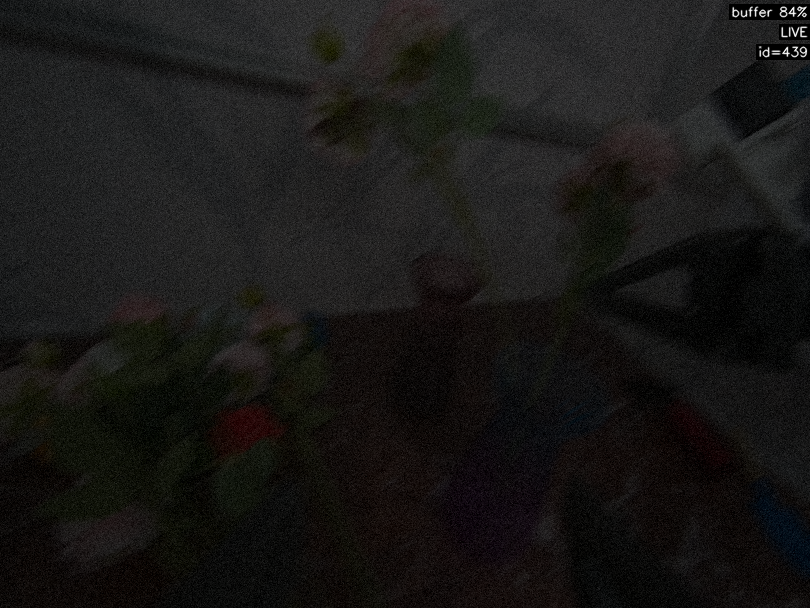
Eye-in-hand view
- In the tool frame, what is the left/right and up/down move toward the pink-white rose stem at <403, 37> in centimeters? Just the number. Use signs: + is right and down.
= -1.6, -13.8
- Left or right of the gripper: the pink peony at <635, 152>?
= right
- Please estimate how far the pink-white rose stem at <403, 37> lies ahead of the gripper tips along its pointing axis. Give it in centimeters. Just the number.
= 23.8
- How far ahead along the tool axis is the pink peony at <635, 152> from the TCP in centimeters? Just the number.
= 24.6
